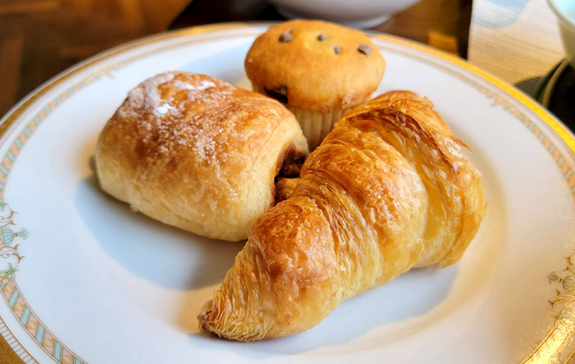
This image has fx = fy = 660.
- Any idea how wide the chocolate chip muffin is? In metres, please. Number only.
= 0.054
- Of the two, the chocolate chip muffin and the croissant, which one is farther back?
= chocolate chip muffin
